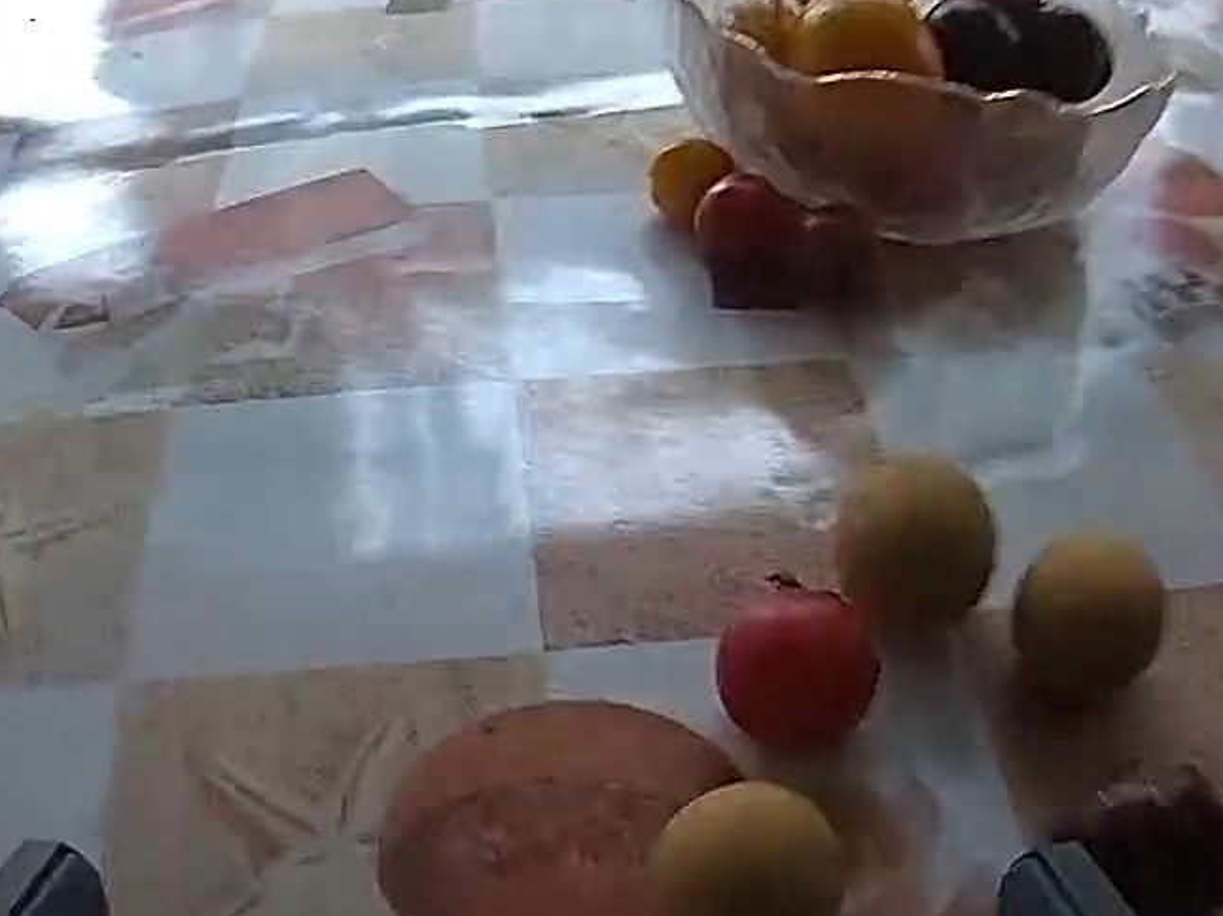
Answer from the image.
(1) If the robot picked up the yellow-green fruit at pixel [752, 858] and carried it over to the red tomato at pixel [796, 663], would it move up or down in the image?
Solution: up
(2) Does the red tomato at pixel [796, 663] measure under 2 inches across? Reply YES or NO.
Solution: YES
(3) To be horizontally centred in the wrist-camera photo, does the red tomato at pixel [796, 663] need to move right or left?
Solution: left
